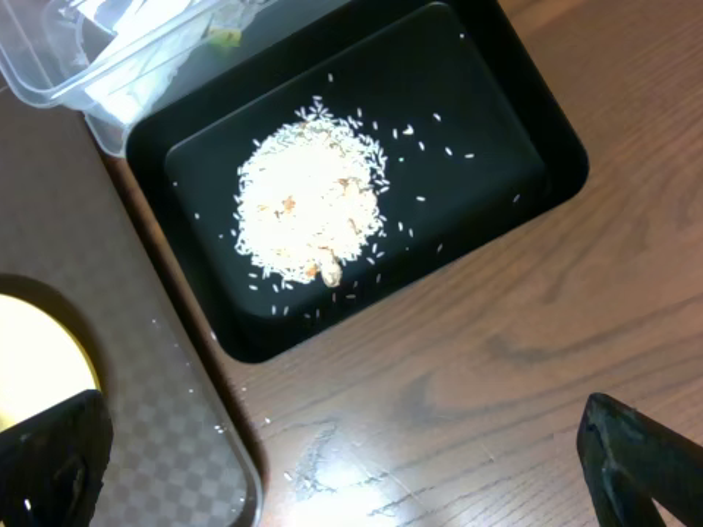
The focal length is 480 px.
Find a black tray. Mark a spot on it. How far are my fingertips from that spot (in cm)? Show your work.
Where the fingertips would meet: pixel (337, 436), depth: about 9.5 cm
Black tray: pixel (422, 59), depth: about 35.1 cm
Ahead = object depth - fingertip depth = 35.1 - 9.5 = 25.6 cm
Right of the fingertips: about 6.2 cm
Down from the fingertips: about -18.5 cm
Total distance = sqrt(ahead^2 + right^2 + down^2) = sqrt(25.6^2 + 6.2^2 + (-18.5)^2) = 32.2 cm
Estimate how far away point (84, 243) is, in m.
0.364
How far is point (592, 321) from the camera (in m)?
0.336
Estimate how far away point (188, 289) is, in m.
0.358
